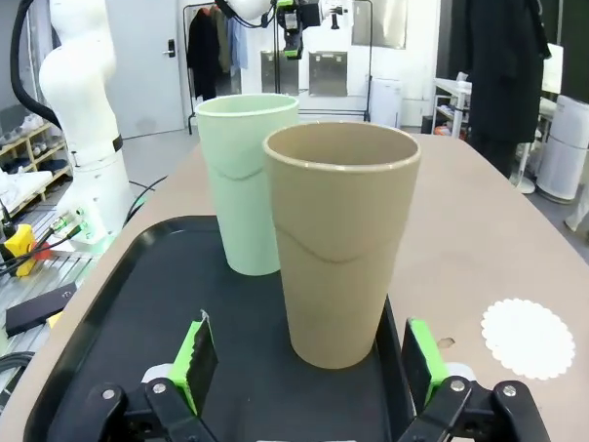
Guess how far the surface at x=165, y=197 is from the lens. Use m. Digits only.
0.485
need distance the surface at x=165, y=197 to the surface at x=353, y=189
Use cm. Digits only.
39.3
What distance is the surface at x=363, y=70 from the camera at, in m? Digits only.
3.622
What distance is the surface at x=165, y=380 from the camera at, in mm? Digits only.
93
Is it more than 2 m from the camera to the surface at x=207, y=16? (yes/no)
yes
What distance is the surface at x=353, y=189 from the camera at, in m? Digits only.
0.154
